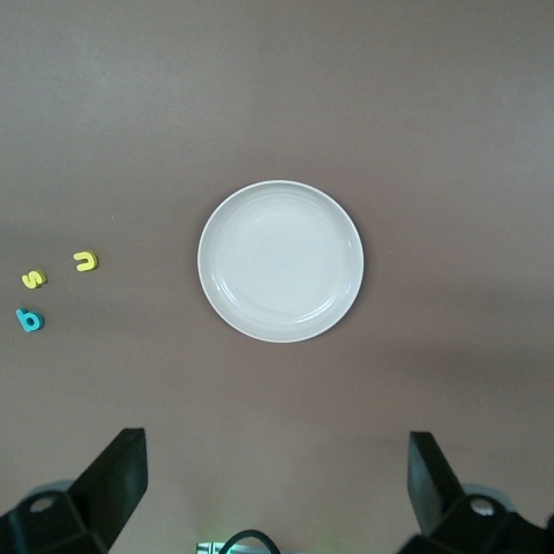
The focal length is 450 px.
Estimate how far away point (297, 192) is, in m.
0.524
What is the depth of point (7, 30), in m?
0.504
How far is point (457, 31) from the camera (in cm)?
49.1
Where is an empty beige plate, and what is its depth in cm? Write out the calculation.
Pixel: (281, 260)
Edge pixels: (197, 261), (364, 261)
Apparent size = 364 − 197 = 167 px
Actual size ≈ 20.0 cm
Distance from the camera = focal length × actual size ÷ apparent size = 450 × 20.0 ÷ 167 = 53.9 cm
